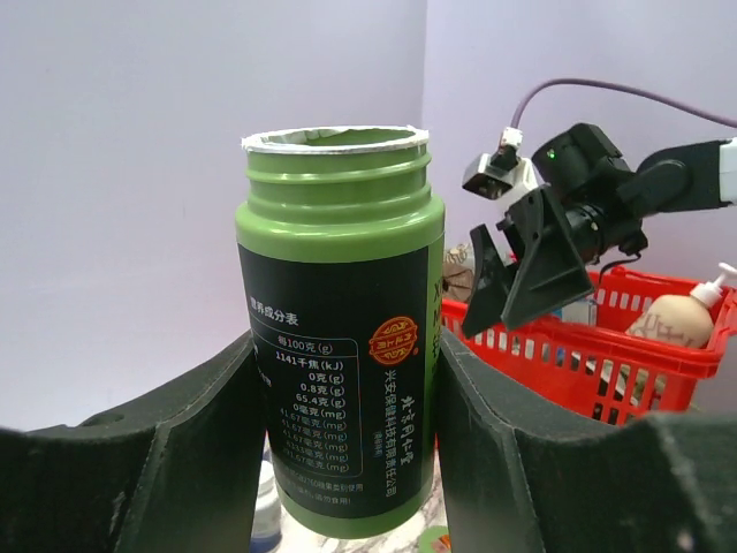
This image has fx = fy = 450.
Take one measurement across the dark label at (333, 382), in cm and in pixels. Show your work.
Actual span ≈ 3.9 cm
Opposite edges: (264, 382), (425, 383)
Span in pixels = √((425 - 264)² + (383 - 382)²) = 161 px
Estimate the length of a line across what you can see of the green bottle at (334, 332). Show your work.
Actual span ≈ 4.5 cm
Opposite edges: (252, 332), (439, 332)
Span in pixels = 439 - 252 = 187 px
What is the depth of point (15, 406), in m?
0.58
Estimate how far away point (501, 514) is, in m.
0.07
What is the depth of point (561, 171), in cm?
45.3
